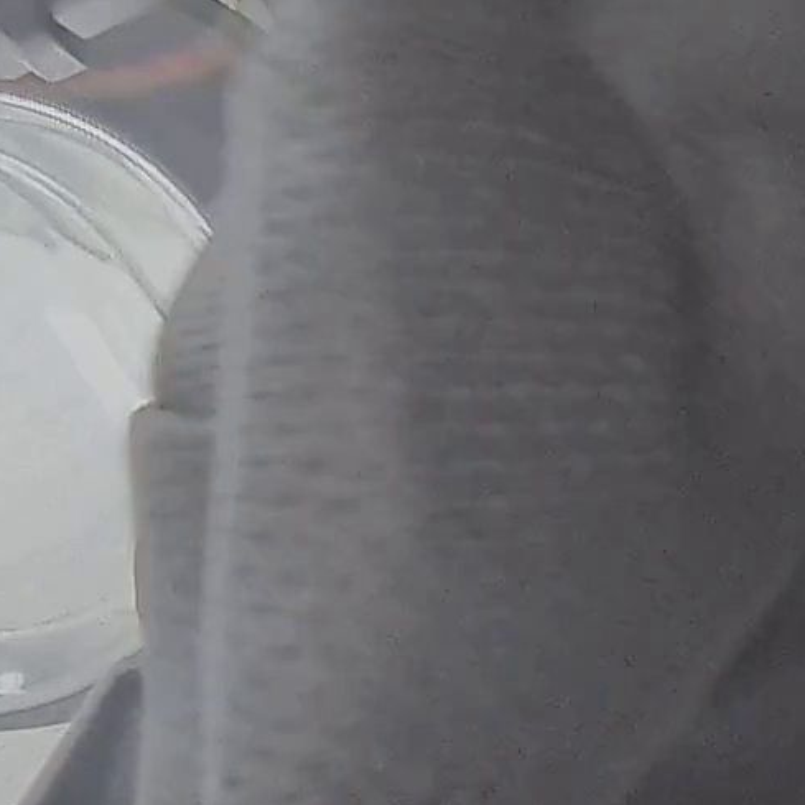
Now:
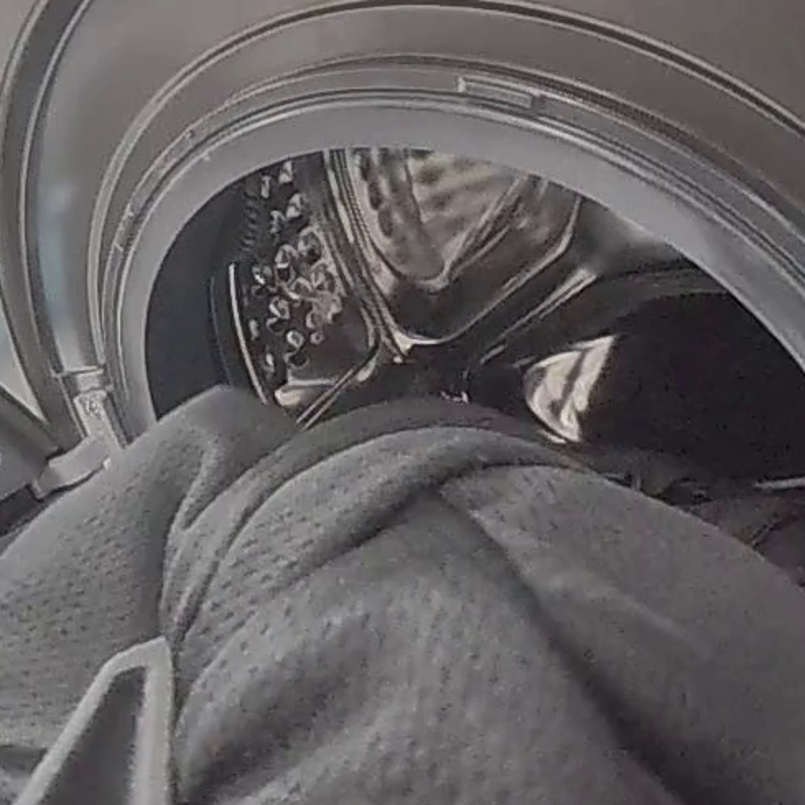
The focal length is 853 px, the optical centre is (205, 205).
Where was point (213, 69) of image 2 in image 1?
out of view
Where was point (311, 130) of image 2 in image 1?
out of view
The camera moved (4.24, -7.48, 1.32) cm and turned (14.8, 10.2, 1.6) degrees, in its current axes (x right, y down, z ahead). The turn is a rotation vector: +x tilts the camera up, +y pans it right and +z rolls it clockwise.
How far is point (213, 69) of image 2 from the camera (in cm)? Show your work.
Same point in image 1: out of view, so can't triangulate
Depth by eye ≈ 26.8 cm
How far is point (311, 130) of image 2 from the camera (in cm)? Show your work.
Same point in image 1: out of view, so can't triangulate
Depth by eye ≈ 24.6 cm
